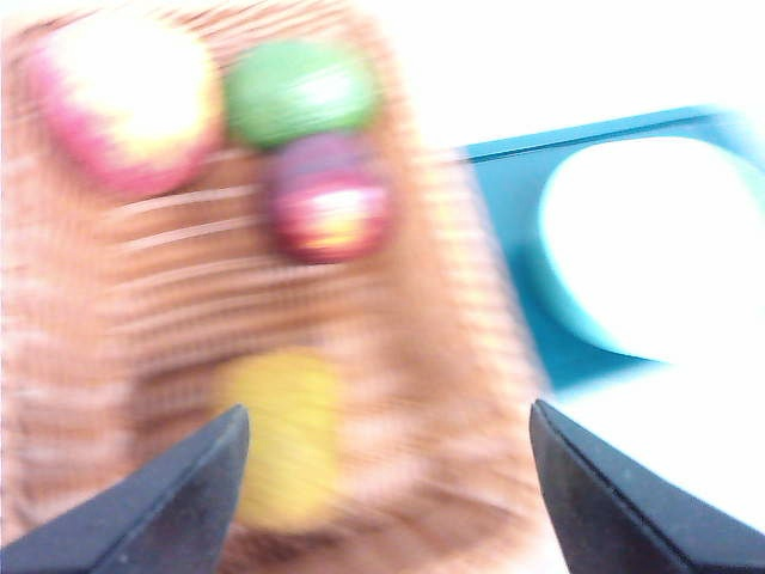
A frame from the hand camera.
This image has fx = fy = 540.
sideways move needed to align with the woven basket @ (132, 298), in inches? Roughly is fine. left: 5
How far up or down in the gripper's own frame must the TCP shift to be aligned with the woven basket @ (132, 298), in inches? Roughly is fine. down: 1
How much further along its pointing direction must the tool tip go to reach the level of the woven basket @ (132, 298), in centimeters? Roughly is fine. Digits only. 13
